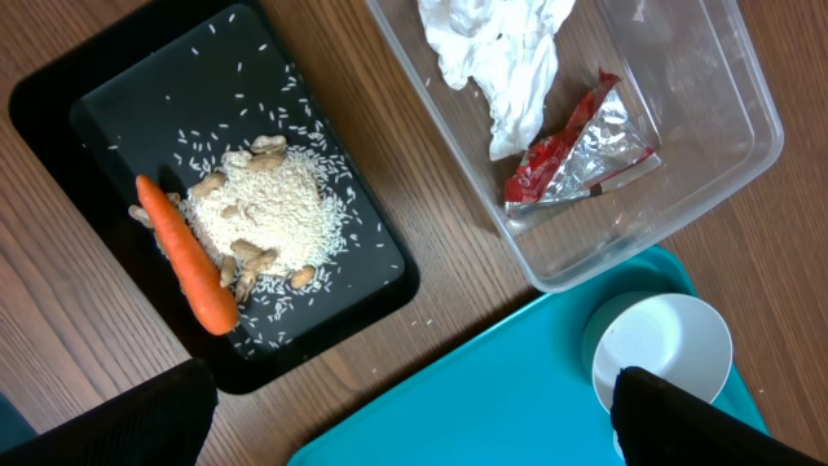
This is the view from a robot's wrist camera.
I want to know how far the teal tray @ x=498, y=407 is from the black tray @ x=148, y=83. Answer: 0.399 m
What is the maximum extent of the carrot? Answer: 0.127 m
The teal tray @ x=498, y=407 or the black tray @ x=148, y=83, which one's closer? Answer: the black tray
